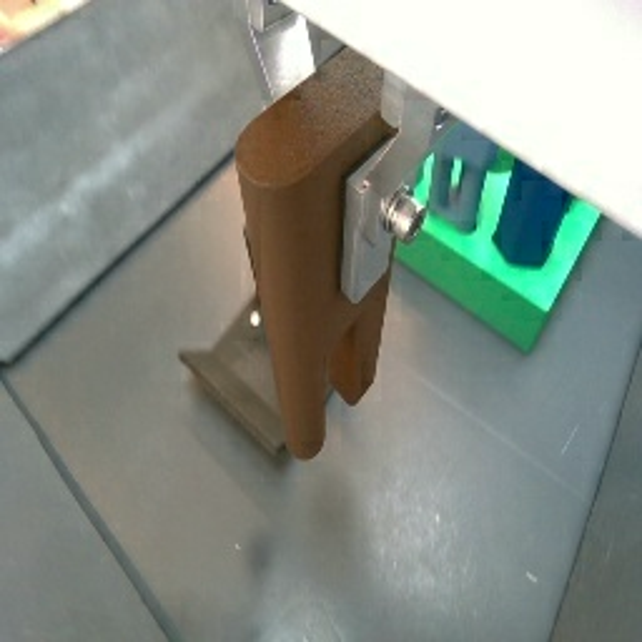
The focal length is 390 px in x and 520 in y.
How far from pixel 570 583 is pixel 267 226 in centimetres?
29.7

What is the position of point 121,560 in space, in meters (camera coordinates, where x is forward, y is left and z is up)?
(0.313, 0.155, -0.145)

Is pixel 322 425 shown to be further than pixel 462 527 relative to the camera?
No

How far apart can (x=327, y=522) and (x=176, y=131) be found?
0.417 meters

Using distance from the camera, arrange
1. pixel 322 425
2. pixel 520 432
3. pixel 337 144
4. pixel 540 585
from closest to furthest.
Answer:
1. pixel 337 144
2. pixel 322 425
3. pixel 540 585
4. pixel 520 432

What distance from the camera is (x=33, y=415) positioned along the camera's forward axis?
38.5 cm

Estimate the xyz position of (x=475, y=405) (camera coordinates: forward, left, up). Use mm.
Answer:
(348, -144, -56)

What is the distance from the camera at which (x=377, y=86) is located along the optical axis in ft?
0.397

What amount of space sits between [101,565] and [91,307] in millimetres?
232

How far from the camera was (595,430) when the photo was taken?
0.327 metres

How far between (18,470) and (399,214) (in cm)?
37.1

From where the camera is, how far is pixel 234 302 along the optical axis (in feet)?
1.404

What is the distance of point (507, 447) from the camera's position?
327 mm

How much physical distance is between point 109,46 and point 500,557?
59.0cm

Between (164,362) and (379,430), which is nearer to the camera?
(379,430)

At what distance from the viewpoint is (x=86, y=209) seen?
45.9 centimetres

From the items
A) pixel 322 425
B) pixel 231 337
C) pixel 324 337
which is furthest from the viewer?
pixel 231 337

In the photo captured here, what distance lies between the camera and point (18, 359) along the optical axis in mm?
418

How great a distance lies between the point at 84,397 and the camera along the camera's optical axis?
38.8cm

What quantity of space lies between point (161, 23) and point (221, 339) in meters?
0.352

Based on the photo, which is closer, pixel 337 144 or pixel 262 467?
pixel 337 144

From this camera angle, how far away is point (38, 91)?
447mm

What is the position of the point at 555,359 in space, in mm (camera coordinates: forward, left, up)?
(361, -225, -27)
